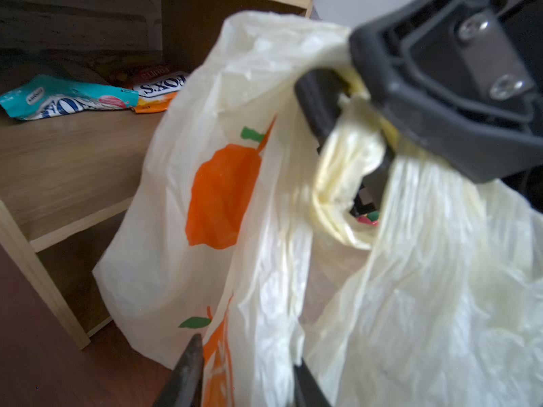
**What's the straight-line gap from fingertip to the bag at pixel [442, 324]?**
approx. 71 millimeters

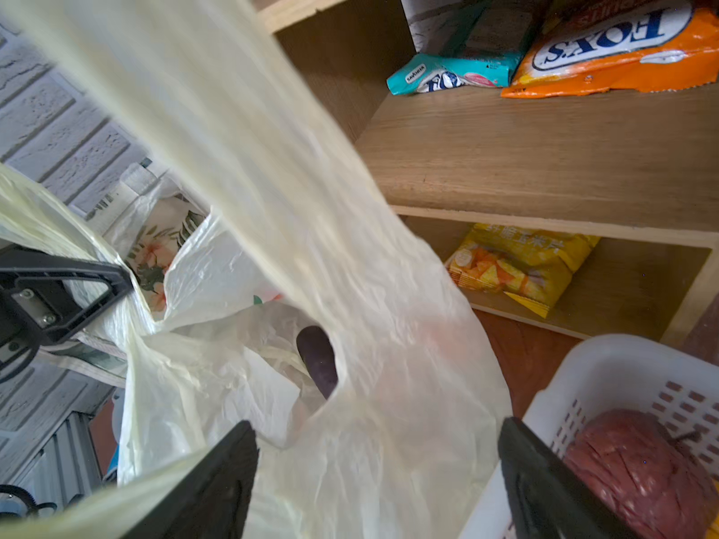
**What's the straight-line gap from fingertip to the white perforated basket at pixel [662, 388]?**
approx. 210 millimeters

